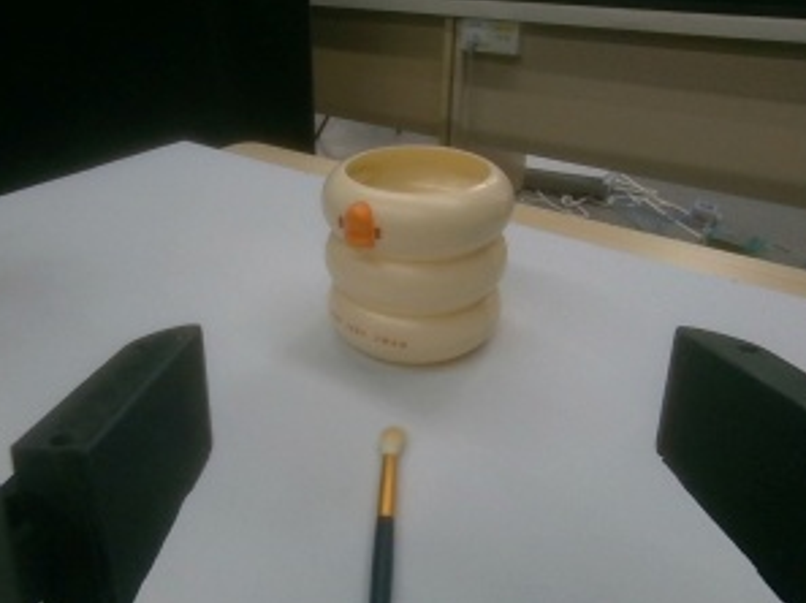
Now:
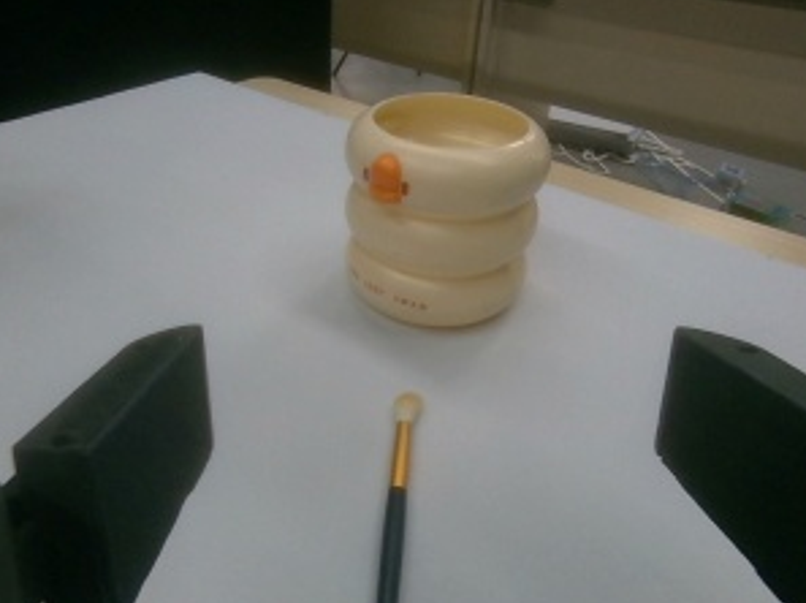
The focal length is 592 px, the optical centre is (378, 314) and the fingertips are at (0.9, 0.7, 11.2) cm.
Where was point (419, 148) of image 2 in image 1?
[389, 195]
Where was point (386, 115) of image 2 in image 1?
[358, 168]
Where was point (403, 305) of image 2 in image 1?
[384, 344]
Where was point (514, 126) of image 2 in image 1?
[477, 171]
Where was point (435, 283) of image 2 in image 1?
[413, 321]
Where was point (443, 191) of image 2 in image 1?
[414, 234]
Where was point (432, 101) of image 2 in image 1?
[402, 154]
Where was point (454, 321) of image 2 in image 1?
[434, 357]
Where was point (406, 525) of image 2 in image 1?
[395, 551]
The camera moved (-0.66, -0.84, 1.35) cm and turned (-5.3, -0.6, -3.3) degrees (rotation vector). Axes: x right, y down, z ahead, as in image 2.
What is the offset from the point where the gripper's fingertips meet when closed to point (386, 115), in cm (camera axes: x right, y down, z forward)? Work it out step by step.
Match in image 1: (358, 168)
Lens distortion: small, but the shift is too small to rely on once the turn is undone
Estimated depth ~ 31.8 cm
Right of the camera = (x - centre x) * depth / focal length = (386 - 378) * 31.8 / 592 = 0.4 cm
Down from the camera = (y - centre y) * depth / focal length = (115 - 314) * 31.8 / 592 = -10.7 cm
From the fingertips = (right, down, depth) - fingertips = (0.4, -10.7, 31.8) - (0.9, 0.7, 11.2) = (-0.5, -11.4, 20.6) cm
Between the fingers? no
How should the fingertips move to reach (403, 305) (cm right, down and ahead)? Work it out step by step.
Match in image 1: (384, 344)
Lens distortion: small
With the camera's turn undone = (384, 344) rotated by (5.3, 0.6, 3.3) degrees = (390, 290)
Parallax in y = 290 - 305 = -15 px
Pixels from centre = 290 - 314 = -24 px
Depth = (focal length * move down - pixels from centre * move ahead) / parallax = (592 * (-0.84) - (-24) * 1.35) / (-15) = (-497.28 - (-32.4)) / (-15) = -464.88 / (-15) = 31.0 cm
Right of the camera = (x - centre x) * depth / focal length = (403 - 378) * 31.0 / 592 = 1.3 cm
Down from the camera = (y - centre y) * depth / focal length = (305 - 314) * 31.0 / 592 = -0.5 cm
From the fingertips = (right, down, depth) - fingertips = (1.3, -0.5, 31.0) - (0.9, 0.7, 11.2) = (0.4, -1.2, 19.8) cm
Between the fingers? no
